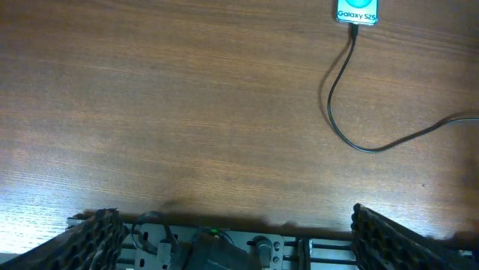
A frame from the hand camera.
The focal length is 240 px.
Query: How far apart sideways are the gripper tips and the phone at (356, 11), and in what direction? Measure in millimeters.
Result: 194 mm right, approximately.
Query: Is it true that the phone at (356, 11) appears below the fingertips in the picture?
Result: No.
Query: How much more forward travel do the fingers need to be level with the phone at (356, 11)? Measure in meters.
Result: I'd say 0.381 m.
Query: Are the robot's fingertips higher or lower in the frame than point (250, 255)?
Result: In the frame, the robot's fingertips appear higher than point (250, 255).
